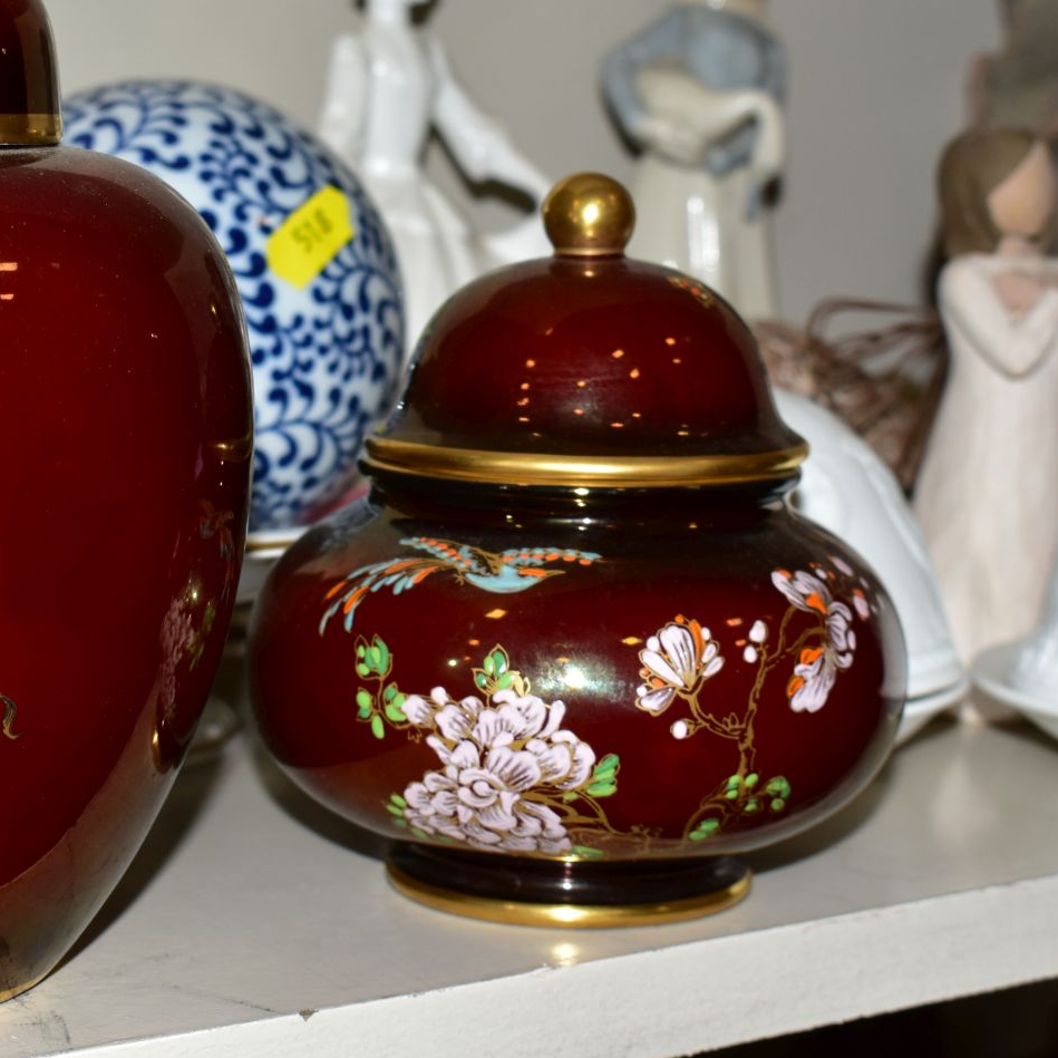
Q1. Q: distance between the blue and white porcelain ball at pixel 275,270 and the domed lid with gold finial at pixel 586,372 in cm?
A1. ~12.4 cm

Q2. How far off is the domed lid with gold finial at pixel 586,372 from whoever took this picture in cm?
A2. ~61.7 cm

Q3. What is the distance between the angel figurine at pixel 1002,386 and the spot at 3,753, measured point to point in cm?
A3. ~32.4 cm

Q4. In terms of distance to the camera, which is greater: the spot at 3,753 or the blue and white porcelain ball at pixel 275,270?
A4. the blue and white porcelain ball at pixel 275,270

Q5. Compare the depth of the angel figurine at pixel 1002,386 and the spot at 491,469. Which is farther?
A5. the angel figurine at pixel 1002,386

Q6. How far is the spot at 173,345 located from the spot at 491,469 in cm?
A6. ~7.8 cm

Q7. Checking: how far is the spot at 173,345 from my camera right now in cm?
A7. ~56.8 cm

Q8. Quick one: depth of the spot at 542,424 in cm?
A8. ~61.7 cm

